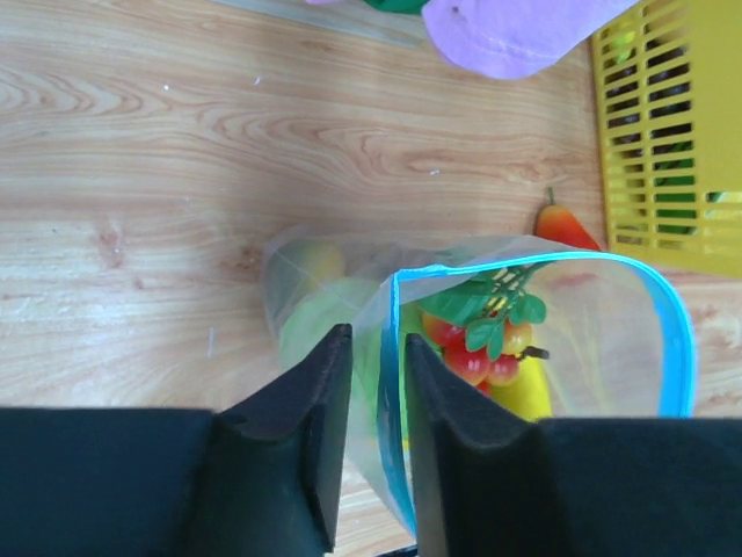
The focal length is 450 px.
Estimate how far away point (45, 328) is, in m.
0.300
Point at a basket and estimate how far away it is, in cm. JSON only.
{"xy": [668, 78], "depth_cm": 39.0}
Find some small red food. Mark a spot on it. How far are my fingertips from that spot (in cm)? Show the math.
Where the fingertips would meet: at (375, 339), depth ≈ 14.9 cm
Small red food: at (444, 333), depth ≈ 23.5 cm
Ahead = object depth − fingertip depth = 23.5 − 14.9 = 8.6 cm
Right of the fingertips ≈ 3.5 cm
Down from the fingertips ≈ 0.8 cm
Straight-line distance = √(ahead² + right² + down²) = √(8.6² + 3.5² + 0.8²) = 9.3 cm
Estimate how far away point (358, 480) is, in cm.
40.2
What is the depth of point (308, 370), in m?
0.105
